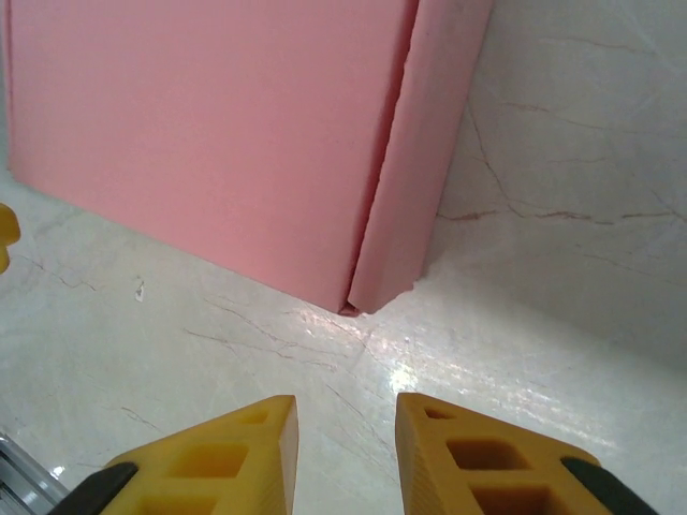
Less than 2 inches from the camera: is that where the paper box at pixel (203,140) is?
No.
Figure out whether pixel (531,50) or pixel (316,493) is nearer the camera.
Pixel (531,50).
What is the direct line distance between the paper box at pixel (203,140) and pixel (531,50)?
3.4 inches.
Work out how far pixel (105,363) is from the camera's viewpoint.
8.9 inches.
Calculate the distance from pixel (392,233) to pixel (105,363).
8.0 inches.
Depth ordering question: pixel (592,275) in front of pixel (160,452) relative to the camera?
No.
Using depth, how far is pixel (356,276) from pixel (592,275)?
2.5 inches.
Distance of pixel (392,233) from the lens?
3.6 inches.
